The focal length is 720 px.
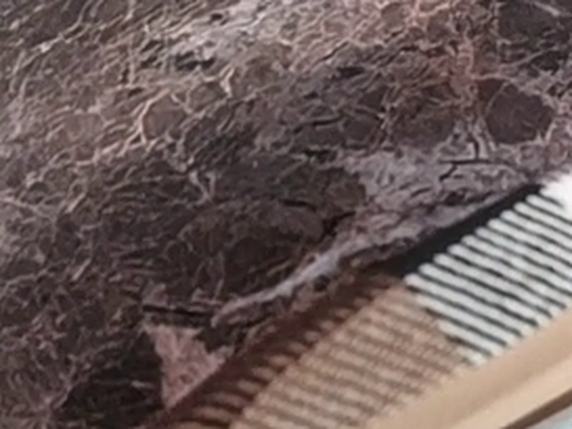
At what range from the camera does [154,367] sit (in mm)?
123

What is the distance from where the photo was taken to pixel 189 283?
128 mm

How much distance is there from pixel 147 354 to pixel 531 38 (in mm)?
108

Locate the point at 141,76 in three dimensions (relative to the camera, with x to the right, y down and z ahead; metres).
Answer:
(-0.030, -0.028, 0.144)

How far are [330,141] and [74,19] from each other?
0.202ft

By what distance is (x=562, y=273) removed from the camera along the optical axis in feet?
0.187

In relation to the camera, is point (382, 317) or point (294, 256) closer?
point (382, 317)

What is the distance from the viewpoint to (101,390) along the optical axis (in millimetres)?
120

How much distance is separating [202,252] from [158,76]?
39 mm

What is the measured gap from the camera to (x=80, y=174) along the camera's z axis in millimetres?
135

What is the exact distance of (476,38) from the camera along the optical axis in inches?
6.07

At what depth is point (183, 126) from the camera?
0.460 feet

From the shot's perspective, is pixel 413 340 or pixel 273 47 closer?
pixel 413 340

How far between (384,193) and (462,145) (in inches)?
0.80

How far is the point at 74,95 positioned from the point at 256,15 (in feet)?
0.136

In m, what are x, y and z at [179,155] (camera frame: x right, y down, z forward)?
(-0.021, -0.011, 0.138)

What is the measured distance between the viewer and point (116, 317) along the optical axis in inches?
4.94

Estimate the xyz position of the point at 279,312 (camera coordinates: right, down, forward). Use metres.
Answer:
(-0.001, 0.017, 0.127)

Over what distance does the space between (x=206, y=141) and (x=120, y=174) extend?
0.058 feet

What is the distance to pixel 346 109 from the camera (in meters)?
0.144

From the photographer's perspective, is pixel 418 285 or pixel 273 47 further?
pixel 273 47
